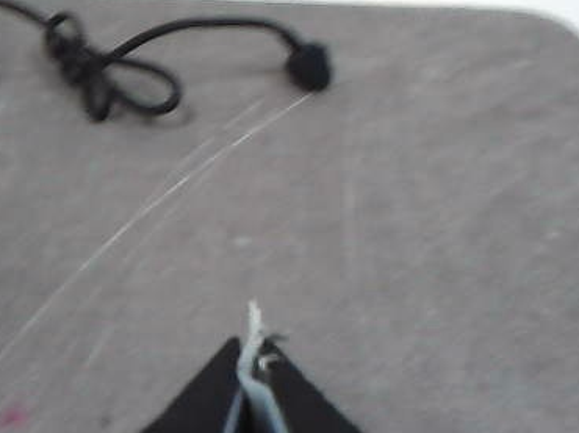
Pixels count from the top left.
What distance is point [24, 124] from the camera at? Close to 47.2 centimetres.
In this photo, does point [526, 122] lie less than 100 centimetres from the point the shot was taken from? Yes.
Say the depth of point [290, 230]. 40.5 centimetres from the camera.
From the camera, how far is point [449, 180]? Close to 46.8 centimetres.
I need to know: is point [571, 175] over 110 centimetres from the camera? No.
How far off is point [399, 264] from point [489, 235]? Estimated: 6.7 centimetres.
